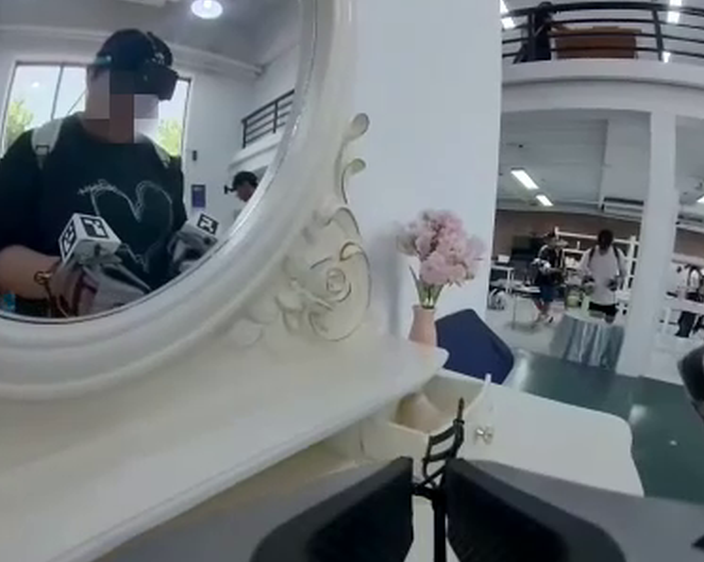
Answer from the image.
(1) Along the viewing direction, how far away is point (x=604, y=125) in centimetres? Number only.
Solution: 210.3
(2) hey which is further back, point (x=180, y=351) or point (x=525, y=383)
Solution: point (x=525, y=383)
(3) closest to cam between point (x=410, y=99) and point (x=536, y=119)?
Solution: point (x=410, y=99)
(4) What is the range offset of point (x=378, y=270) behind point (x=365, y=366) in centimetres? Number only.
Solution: 15.3
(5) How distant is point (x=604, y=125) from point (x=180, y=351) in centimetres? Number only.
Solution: 371.2
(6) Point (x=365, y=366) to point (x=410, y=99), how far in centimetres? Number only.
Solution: 49.1
